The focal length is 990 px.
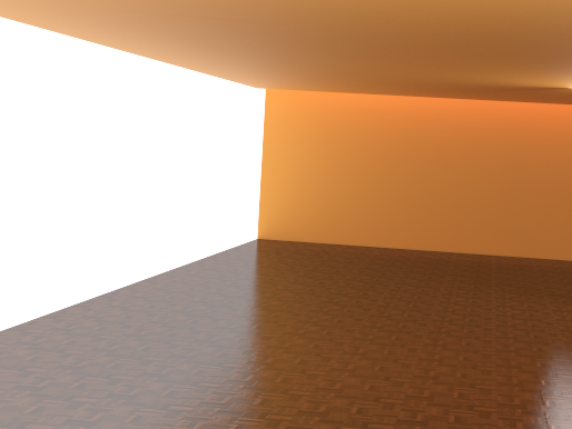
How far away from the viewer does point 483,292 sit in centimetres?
799

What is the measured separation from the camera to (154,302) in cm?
681

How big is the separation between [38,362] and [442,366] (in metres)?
2.04

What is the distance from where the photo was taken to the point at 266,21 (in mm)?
4763

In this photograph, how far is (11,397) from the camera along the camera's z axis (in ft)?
14.1

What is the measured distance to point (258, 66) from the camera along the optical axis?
7669mm

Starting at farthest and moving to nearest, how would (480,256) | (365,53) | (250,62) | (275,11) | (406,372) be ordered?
(480,256) → (250,62) → (365,53) → (406,372) → (275,11)

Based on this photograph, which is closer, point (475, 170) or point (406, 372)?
point (406, 372)

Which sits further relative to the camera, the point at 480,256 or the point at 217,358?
the point at 480,256

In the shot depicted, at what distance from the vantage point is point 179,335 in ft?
18.9

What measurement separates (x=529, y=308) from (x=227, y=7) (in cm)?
395

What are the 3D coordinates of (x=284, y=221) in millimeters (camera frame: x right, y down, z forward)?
(-13, 81, 11430)

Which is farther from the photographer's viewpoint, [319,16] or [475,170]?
[475,170]

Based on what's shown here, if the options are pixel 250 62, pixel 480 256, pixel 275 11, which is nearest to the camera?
pixel 275 11

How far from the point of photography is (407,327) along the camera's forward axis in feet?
20.7

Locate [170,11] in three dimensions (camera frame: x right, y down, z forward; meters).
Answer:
(-0.53, -0.95, 4.64)

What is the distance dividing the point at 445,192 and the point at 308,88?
79.7 inches

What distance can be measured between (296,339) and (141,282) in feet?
7.41

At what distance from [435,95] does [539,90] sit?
5.94 ft

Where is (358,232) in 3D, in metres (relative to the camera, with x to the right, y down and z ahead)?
(0.83, 0.21, 11.26)

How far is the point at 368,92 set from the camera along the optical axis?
10445mm

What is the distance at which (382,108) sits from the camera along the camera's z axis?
11116 mm

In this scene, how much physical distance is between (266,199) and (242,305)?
4651mm
